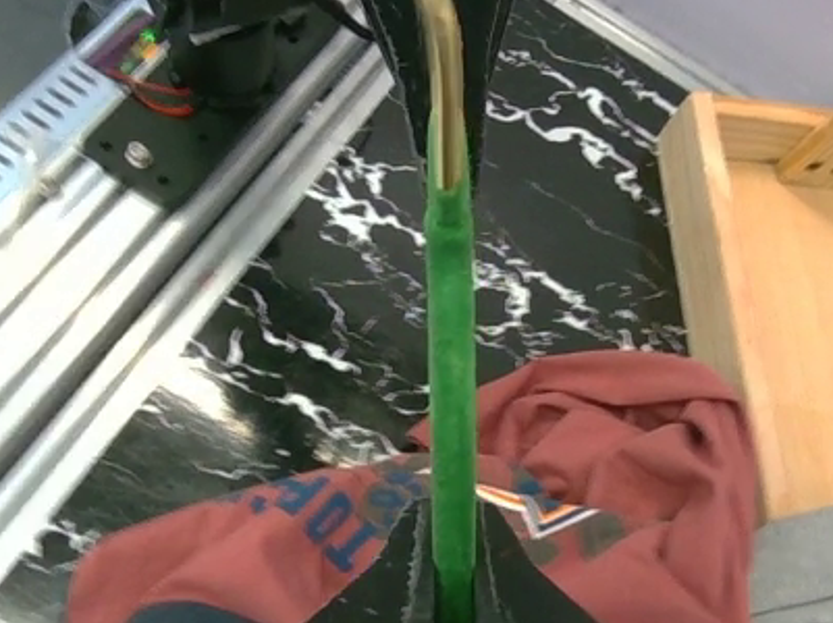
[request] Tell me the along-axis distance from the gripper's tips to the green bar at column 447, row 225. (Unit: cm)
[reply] 0.8
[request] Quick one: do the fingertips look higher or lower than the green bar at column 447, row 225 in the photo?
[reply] lower
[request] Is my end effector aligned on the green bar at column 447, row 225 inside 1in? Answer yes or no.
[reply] no
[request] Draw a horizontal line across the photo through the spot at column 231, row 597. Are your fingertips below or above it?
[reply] above
